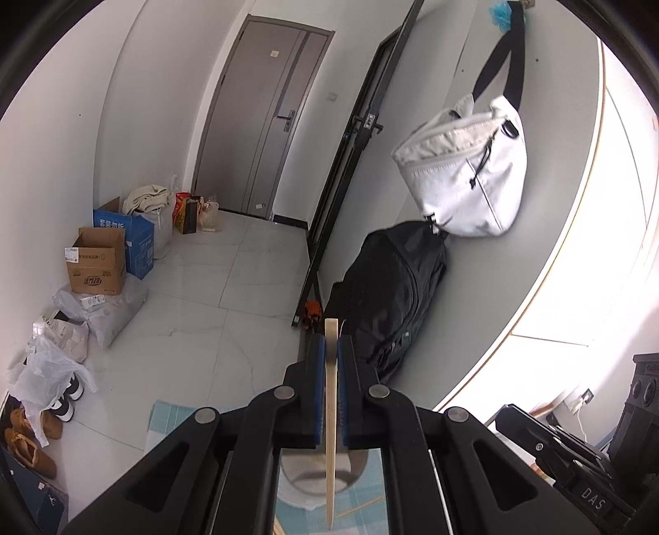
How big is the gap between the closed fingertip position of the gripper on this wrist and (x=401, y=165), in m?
0.344

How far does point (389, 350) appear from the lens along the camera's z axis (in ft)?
1.671

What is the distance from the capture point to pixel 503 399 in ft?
1.745

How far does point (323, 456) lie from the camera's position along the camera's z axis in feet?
0.909

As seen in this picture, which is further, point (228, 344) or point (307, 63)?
point (307, 63)

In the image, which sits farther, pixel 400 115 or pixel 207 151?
pixel 207 151

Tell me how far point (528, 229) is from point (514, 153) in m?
0.125

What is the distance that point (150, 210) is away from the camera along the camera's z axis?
1.046m

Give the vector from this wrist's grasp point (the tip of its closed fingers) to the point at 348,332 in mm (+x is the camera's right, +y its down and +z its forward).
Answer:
(44, 79, 423)

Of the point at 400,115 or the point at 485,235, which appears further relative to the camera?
the point at 400,115

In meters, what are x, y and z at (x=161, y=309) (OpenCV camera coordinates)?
(-0.778, 0.134, 0.989)

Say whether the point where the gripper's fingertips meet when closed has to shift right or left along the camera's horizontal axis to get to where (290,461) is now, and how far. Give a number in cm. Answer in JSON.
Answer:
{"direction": "left", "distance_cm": 4.8}

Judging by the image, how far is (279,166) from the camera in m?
2.162

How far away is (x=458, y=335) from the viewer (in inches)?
17.29

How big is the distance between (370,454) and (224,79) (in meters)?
2.662

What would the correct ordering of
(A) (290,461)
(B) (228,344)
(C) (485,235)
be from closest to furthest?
1. (A) (290,461)
2. (C) (485,235)
3. (B) (228,344)

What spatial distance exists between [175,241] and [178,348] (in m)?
0.939

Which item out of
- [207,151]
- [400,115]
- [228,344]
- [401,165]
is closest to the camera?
[401,165]

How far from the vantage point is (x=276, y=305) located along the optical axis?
133.2cm

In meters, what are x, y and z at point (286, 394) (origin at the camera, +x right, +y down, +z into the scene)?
(-0.014, 0.037, 0.076)

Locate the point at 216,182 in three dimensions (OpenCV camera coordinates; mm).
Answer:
(-1088, -948, 2148)

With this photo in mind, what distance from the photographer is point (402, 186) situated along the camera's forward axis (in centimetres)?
78.5

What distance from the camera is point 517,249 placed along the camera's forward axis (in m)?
0.336

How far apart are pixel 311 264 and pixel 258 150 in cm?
159.0

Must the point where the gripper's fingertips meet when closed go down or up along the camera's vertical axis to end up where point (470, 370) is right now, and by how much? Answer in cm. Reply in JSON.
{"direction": "down", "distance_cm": 12.7}

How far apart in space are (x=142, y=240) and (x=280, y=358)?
88.2 centimetres

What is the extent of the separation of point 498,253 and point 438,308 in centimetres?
18.5
